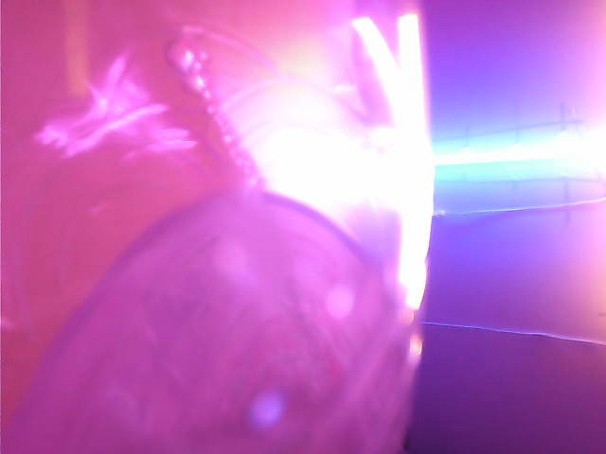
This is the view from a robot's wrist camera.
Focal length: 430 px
* **depth at the spot at 492,275 (metres):** 1.56
* **depth reading for the spot at 440,252 (metres):** 1.63
* **viewer distance to the spot at 593,295 (metres):** 1.44
* **the spot at 593,295 ↔ the spot at 469,287 distance (metres):** 0.39
* **the spot at 527,398 camera depth (metres):** 1.50
